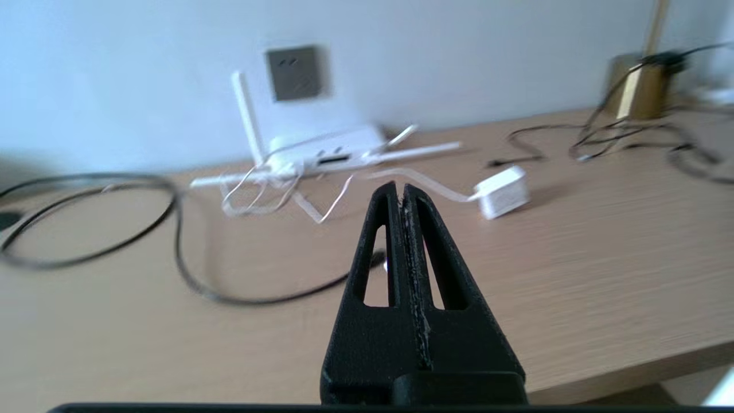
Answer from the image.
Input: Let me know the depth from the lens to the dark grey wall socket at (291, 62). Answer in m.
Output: roughly 0.653 meters
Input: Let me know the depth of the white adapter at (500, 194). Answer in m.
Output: roughly 0.469 meters
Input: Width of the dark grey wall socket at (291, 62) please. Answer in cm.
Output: roughly 8.6 centimeters
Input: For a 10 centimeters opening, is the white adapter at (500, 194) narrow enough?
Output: yep
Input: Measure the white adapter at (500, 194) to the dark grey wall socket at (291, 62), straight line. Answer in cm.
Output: roughly 42.8 centimeters
